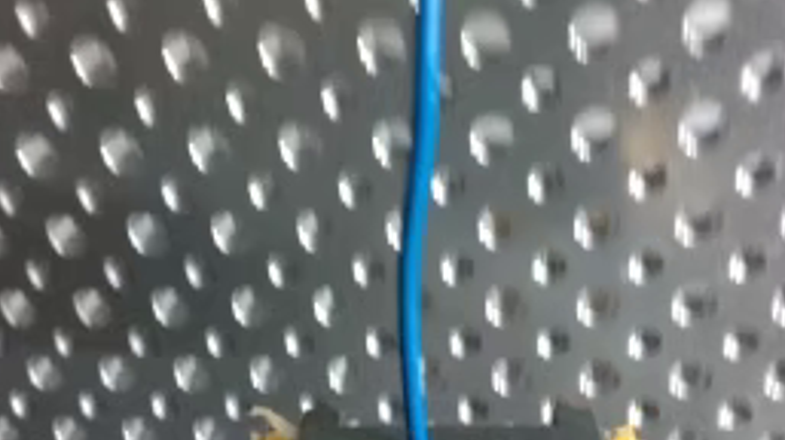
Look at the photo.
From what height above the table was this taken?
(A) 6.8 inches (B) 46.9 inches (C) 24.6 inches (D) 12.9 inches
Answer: A
